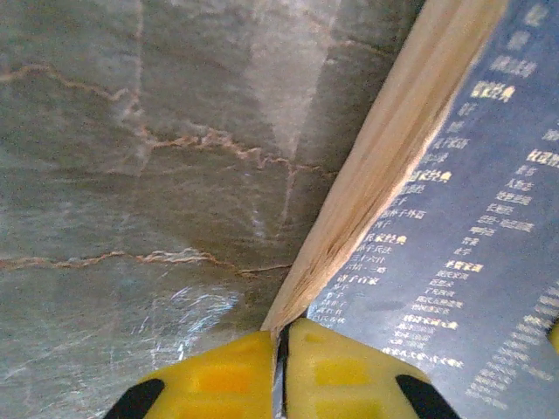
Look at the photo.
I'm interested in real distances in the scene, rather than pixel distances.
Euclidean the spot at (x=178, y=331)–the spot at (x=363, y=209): 56 millimeters.
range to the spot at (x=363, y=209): 71 millimeters.
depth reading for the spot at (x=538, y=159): 76 millimeters.
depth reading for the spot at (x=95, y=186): 53 millimeters.
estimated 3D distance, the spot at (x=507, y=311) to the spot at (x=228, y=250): 97 millimeters.
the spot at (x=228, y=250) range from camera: 74 millimeters.
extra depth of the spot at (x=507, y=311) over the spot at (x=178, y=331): 23 millimeters.
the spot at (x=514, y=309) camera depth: 110 millimeters.
